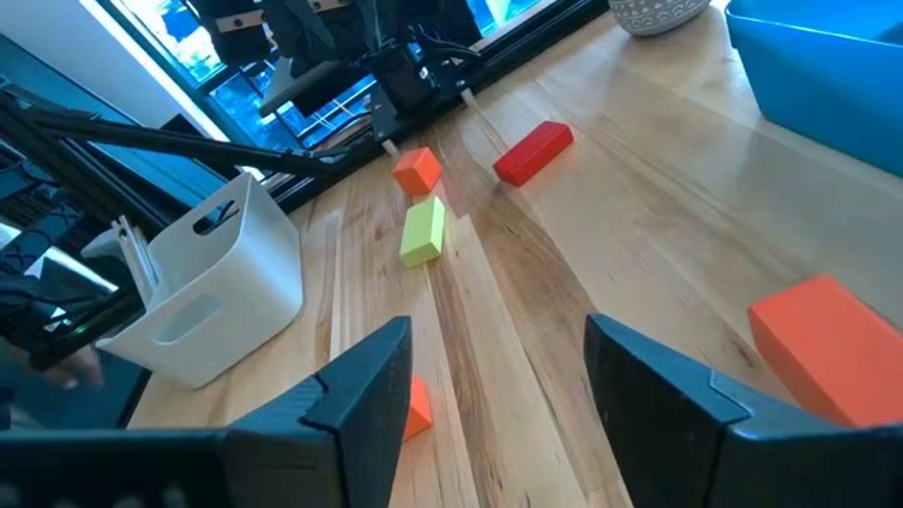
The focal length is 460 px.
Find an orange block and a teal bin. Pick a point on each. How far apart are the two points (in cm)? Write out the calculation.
Orange block: pixel (418, 168), depth ≈ 40.3 cm
Teal bin: pixel (820, 47), depth ≈ 19.6 cm
Difference in the image plane ≈ 19.1 cm
Depth difference = 40.3 − 19.6 = 20.7 cm
Straight-line distance = √(difference in the image plane² + depth difference²) = √(19.1² + 20.7²) = 28.2 cm
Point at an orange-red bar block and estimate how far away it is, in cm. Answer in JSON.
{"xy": [421, 402], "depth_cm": 24.0}
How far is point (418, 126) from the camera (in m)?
0.529
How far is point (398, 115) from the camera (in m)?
0.540
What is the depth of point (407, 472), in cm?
22.4
